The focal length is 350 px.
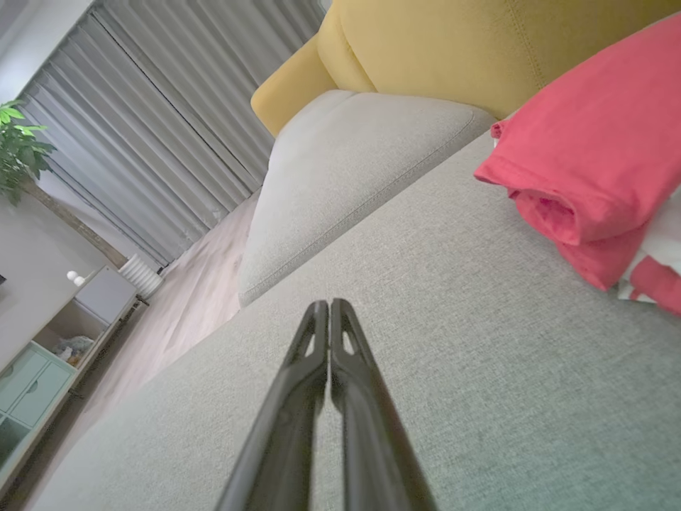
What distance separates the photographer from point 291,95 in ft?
8.595

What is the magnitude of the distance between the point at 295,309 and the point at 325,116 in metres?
1.317

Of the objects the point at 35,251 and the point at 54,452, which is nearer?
the point at 54,452

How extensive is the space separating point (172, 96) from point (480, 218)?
3.736 m

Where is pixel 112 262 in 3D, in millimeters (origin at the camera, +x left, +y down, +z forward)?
(2113, 60, 3138)

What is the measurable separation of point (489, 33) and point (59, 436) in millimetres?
2653

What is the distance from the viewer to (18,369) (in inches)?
68.24

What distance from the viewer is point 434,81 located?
784 millimetres

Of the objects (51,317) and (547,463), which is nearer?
(547,463)

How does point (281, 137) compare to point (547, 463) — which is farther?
point (281, 137)

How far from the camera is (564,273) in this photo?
0.602 ft

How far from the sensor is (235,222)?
10.391 ft

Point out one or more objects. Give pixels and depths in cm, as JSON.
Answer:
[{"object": "low cabinet", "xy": [20, 383], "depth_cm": 170.2}]

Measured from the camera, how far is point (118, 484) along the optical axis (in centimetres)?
30.4

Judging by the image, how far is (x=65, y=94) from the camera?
314.9cm

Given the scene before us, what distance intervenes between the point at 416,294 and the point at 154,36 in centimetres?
382.2

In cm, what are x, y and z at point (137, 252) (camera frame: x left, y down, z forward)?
(219.5, -3.6, 370.0)

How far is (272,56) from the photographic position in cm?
326.1
